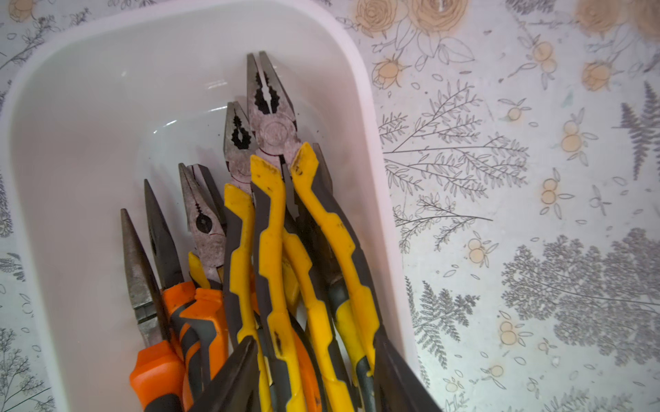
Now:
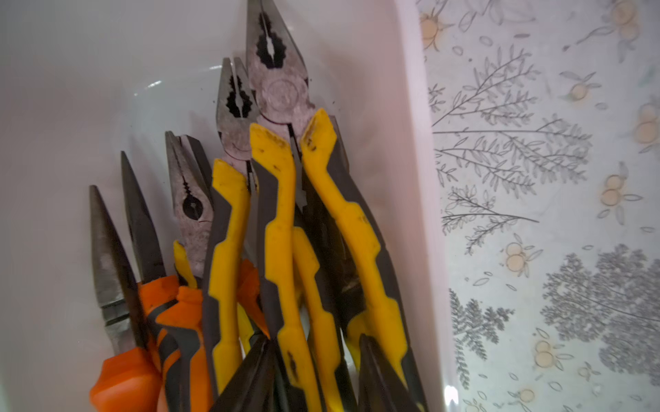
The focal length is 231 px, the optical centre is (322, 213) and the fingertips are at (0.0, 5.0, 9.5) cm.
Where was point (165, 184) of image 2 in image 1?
[179, 204]
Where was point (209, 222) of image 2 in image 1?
[218, 235]
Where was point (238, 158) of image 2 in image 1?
[243, 182]
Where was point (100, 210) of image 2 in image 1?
[130, 228]
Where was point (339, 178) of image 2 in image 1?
[321, 194]
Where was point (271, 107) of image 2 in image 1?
[267, 143]
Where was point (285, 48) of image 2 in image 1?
[278, 98]
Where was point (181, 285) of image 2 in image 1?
[197, 288]
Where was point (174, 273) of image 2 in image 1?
[190, 279]
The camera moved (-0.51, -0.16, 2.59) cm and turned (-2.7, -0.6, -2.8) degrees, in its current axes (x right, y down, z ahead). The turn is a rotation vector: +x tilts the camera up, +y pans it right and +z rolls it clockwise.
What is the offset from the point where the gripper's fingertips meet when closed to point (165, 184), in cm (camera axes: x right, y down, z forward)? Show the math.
In image 1: (179, 204)
Lens distortion: small
Corrected for the turn = (179, 204) rotated by (2.7, 0.6, 2.8) degrees = (183, 186)
Shift in x = 183 - 165 = 18 px
Pixels from centre = 183 - 322 = -139 px
Depth = (focal length · move right - pixels from centre · move ahead) / shift = (231 · (-0.51) - (-139) · 2.59) / 18 = (-117.81 - (-360.01)) / 18 = 242.2 / 18 = 13.5 cm
Right of the camera = (x - centre x) · depth / focal length = (165 - 322) · 13.5 / 231 = -9.2 cm
Down from the camera = (y - centre y) · depth / focal length = (184 - 213) · 13.5 / 231 = -1.7 cm
Offset = (right, down, depth) - fingertips = (-9.2, -1.7, 13.5) - (0.0, 5.0, 9.5) = (-9.2, -6.7, 4.0) cm
Between the fingers? no
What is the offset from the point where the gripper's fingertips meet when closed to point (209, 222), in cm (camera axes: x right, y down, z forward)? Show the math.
In image 1: (218, 235)
Lens distortion: small, but non-square pixels can throw off triangulation
Depth by eye ≈ 10.8 cm
Right of the camera = (x - centre x) · depth / focal length = (209 - 322) · 10.8 / 231 = -5.3 cm
Down from the camera = (y - centre y) · depth / focal length = (222 - 213) · 10.8 / 231 = 0.4 cm
Offset = (right, down, depth) - fingertips = (-5.3, 0.4, 10.8) - (0.0, 5.0, 9.5) = (-5.3, -4.6, 1.3) cm
Between the fingers? no
